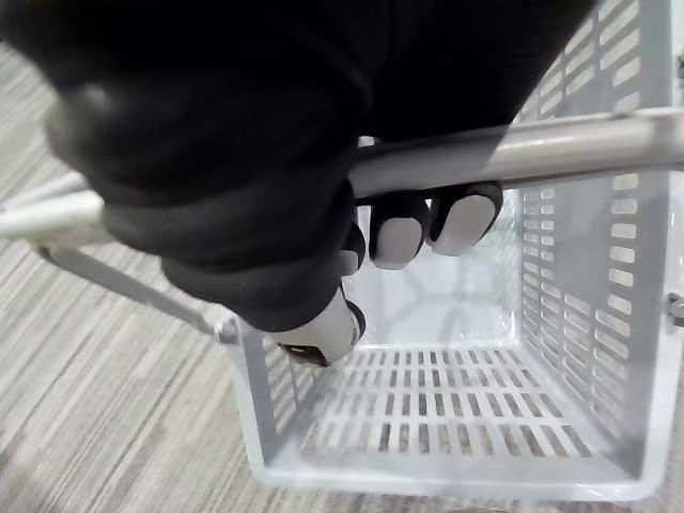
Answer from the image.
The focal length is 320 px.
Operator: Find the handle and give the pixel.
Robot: (x=556, y=149)
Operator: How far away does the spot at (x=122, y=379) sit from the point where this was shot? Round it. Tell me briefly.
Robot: Close to 26 inches.
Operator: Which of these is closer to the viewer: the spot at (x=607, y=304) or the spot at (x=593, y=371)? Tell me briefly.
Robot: The spot at (x=607, y=304) is in front.
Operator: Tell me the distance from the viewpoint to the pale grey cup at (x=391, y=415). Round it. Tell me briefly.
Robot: I can't tell, because I don't see any pale grey cup.
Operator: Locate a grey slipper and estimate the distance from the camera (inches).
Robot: No grey slipper in view, so I can't say.
